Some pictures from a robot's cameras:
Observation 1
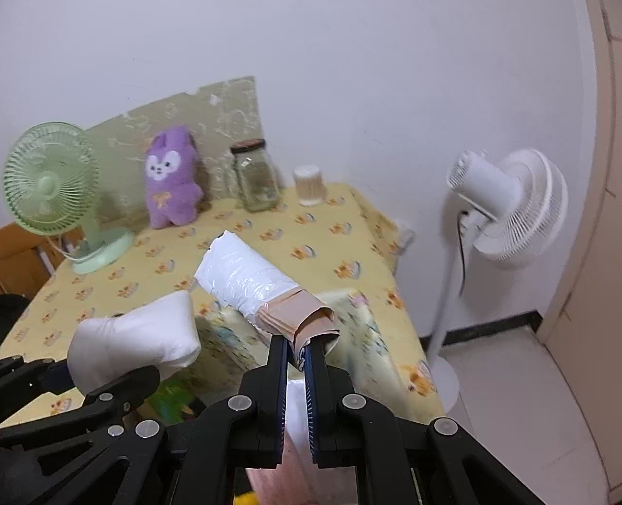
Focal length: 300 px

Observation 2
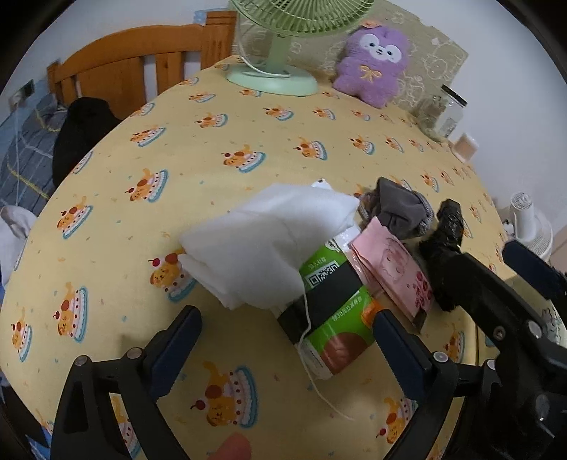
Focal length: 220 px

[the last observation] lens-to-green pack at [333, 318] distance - 10 centimetres
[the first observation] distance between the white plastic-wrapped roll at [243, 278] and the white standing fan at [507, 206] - 59 centimetres
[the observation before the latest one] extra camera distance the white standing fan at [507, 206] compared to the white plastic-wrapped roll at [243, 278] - 37 centimetres
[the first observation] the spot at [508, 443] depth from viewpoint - 68 centimetres
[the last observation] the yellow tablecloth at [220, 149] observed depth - 18 centimetres
